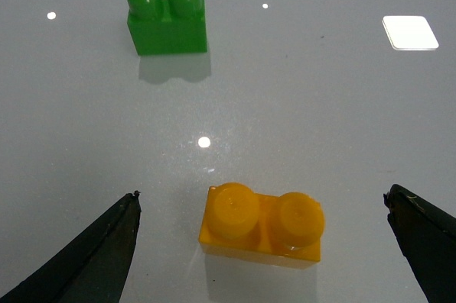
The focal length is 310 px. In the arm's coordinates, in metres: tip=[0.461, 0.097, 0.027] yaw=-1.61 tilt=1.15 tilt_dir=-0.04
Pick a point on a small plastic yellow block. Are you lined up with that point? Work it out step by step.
Small plastic yellow block: at (261, 225)
Going straight down, the gripper lands at: (242, 234)
Offset right in the picture ~ 0.011 m
Offset up in the picture ~ 0.007 m
Picture right, in the arm's axes = (cos(yaw), sin(yaw)) = (cos(-1.61), sin(-1.61)) = (-0.039, -0.999)
Picture up, in the arm's axes = (-sin(yaw), cos(yaw)) = (0.999, -0.039)
Move = offset right * picture right + offset up * picture up = 0.011 * (-0.039, -0.999) + 0.007 * (0.999, -0.039) = (0.007, -0.011) m
Target = tip + move = (0.461, 0.097) + (0.007, -0.011) = (0.468, 0.086) m
Length of the move = sqrt(0.007**2 + (-0.011)**2) = 0.013 m
Lined up (within 0.02 m)? 0.013 < 0.02, so yes
